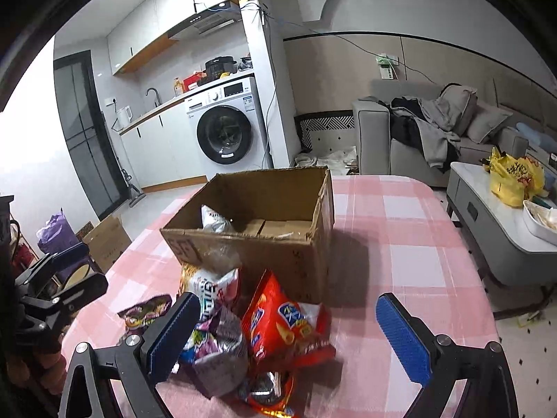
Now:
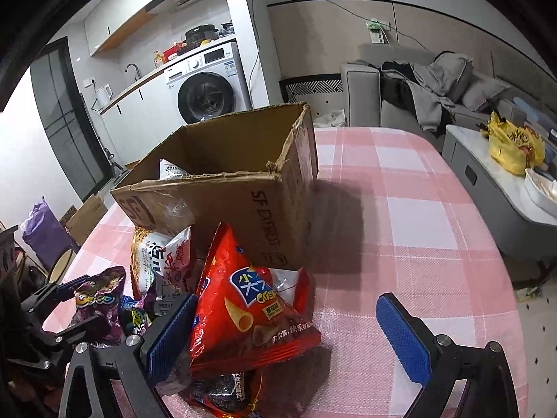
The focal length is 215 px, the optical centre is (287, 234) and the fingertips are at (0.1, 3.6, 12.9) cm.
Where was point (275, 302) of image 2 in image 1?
[306, 326]
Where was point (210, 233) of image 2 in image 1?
[254, 276]
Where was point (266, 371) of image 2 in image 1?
[296, 376]
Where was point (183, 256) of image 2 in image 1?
[232, 291]
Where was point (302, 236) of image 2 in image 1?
[323, 280]
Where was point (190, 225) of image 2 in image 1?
[237, 268]
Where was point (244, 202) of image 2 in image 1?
[286, 257]
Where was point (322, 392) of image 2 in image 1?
[335, 393]
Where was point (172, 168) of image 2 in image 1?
[214, 215]
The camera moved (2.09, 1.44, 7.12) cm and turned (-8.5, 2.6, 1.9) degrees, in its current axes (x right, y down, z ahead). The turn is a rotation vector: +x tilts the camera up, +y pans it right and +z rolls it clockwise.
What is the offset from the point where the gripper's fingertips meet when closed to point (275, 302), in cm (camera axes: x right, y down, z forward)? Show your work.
In image 1: (306, 326)
Lens distortion: too large to triangulate
Depth by eye ≈ 13.7 cm
Right of the camera ≈ -0.9 cm
Down from the camera ≈ 4.5 cm
Offset = (right, down, depth) - fingertips = (-0.9, 4.5, 13.7) - (0.1, 3.6, 12.9) = (-1.0, 0.9, 0.8) cm
Between the fingers? maybe
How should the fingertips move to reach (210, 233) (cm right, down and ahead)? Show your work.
In image 1: (254, 276)
Lens distortion: small
Without the rotation = (254, 276) rotated by (8.5, -2.6, -1.9) degrees = (245, 245)
Parallax in x = 245 - 210 = 35 px
Pixels from centre = 245 - 287 = -42 px
Depth = (focal length * move right - pixels from centre * move ahead) / parallax = (215 * 2.09 - (-42) * 7.12) / 35 = (449.35 - (-299.04)) / 35 = 748.39 / 35 = 21.4 cm
Right of the camera ≈ -8.1 cm
Down from the camera ≈ -0.1 cm
Offset = (right, down, depth) - fingertips = (-8.1, -0.1, 21.4) - (0.1, 3.6, 12.9) = (-8.2, -3.7, 8.5) cm
Between the fingers? no
